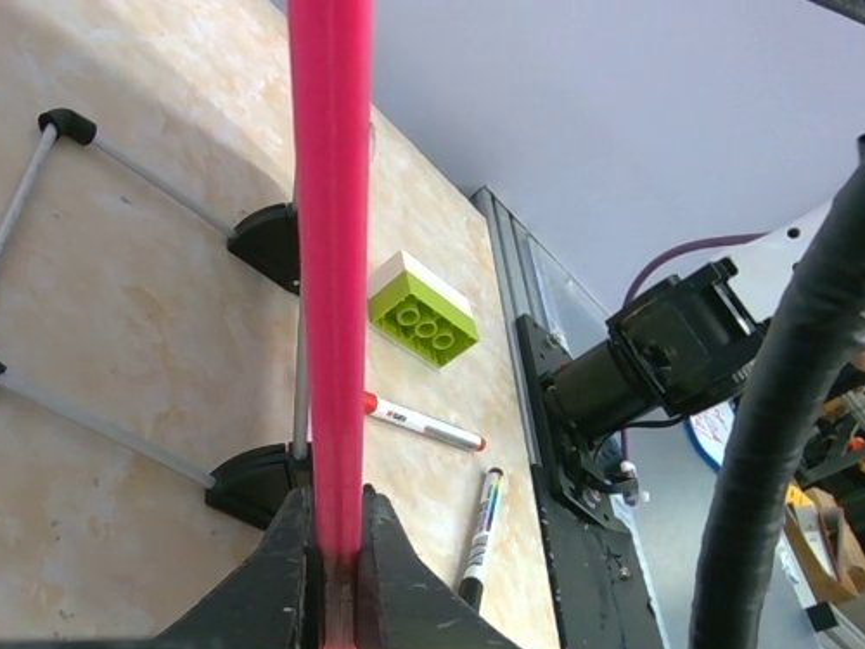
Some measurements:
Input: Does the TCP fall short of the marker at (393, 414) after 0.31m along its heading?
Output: No.
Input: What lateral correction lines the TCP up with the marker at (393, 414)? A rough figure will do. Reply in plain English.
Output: 0.03m to the right to line up with the marker at (393, 414).
